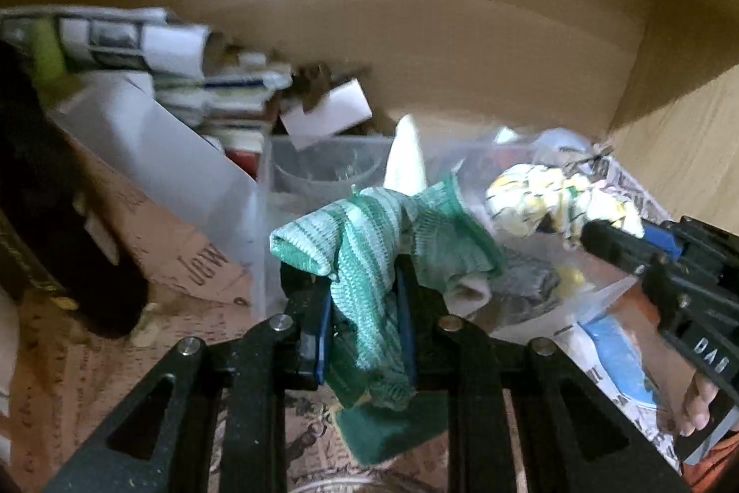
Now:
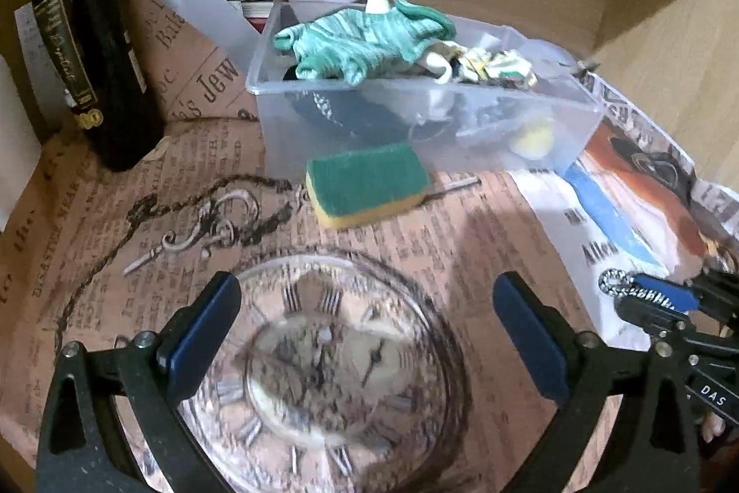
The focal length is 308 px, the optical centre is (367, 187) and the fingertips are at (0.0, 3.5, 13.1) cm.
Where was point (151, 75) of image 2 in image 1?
[119, 232]
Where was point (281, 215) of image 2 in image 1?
[305, 438]
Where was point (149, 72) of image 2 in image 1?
[116, 228]
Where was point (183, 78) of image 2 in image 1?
[159, 252]
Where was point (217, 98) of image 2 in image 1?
[206, 282]
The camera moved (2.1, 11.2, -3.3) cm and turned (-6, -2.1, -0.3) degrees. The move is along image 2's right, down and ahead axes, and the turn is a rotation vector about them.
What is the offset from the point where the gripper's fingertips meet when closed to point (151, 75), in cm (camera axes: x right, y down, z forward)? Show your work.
In image 1: (119, 232)
Lens distortion: too large to triangulate
Depth ≈ 20.5 cm
Right of the camera ≈ -18.7 cm
Down from the camera ≈ -9.8 cm
From the fingertips = (right, down, depth) - fingertips = (-18.7, -9.8, 20.5) - (0.0, 3.5, 13.1) = (-18.7, -13.3, 7.4) cm
Between the fingers? no
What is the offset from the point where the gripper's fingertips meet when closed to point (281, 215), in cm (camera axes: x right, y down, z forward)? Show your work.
In image 1: (305, 438)
Lens distortion: too large to triangulate
Depth ≈ 17.8 cm
Right of the camera ≈ -5.1 cm
Down from the camera ≈ 1.7 cm
From the fingertips = (right, down, depth) - fingertips = (-5.1, 1.7, 17.8) - (0.0, 3.5, 13.1) = (-5.1, -1.8, 4.7) cm
Between the fingers? no
